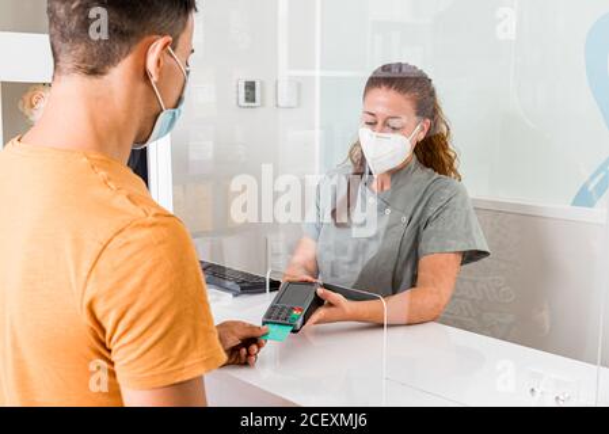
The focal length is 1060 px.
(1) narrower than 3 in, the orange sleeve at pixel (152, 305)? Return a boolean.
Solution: false
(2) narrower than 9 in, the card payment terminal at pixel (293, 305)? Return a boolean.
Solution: true
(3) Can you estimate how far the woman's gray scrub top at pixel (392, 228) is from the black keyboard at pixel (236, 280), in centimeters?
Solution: ~49.3 cm
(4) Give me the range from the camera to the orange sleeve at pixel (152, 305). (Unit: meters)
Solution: ~1.517 m
